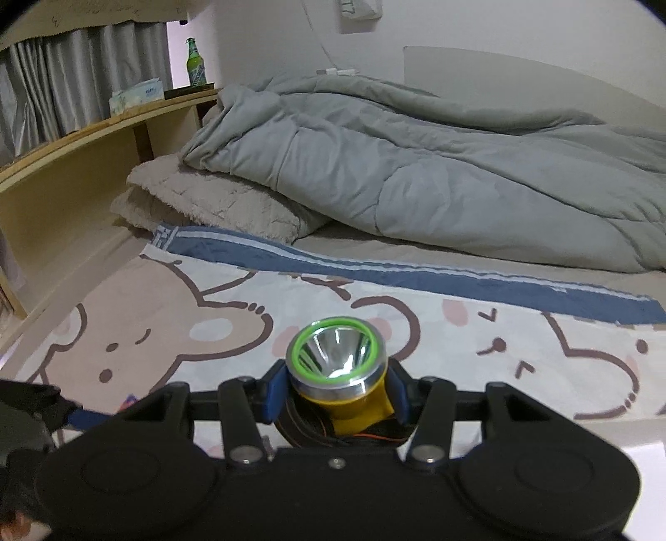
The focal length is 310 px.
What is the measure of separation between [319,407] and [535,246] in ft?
1.62

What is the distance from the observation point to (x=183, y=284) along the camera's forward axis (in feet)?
1.53

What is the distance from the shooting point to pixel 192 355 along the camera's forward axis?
36.2 cm

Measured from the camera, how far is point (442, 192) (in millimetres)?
508

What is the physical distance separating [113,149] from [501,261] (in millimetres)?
1112

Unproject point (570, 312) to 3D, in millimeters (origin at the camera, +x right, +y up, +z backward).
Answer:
(323, -33, -346)

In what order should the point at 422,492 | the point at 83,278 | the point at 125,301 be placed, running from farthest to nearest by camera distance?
the point at 83,278 → the point at 125,301 → the point at 422,492

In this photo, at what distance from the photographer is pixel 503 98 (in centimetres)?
74.0

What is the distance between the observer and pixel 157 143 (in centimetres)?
85.1

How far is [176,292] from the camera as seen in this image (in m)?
0.45

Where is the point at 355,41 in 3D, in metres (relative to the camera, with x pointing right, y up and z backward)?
(0.052, 0.828, -0.794)

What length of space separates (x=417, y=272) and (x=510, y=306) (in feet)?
0.50

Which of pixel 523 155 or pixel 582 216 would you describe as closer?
pixel 582 216

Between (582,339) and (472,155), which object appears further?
(472,155)

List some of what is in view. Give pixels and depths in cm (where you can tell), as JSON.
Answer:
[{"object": "fleecy pillow", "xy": [207, 204], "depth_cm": 52.5}, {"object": "green bottle", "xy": [195, 62], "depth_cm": 84.5}, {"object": "tissue pack", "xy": [135, 94], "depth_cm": 63.4}, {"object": "grey duvet", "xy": [437, 175], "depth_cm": 52.6}, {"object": "headlamp", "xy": [339, 368], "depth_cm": 13.3}, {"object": "wooden shelf", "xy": [83, 137]}]

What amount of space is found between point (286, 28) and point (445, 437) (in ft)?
4.08

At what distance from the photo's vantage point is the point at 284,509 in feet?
0.14

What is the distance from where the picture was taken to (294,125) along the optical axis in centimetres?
55.2
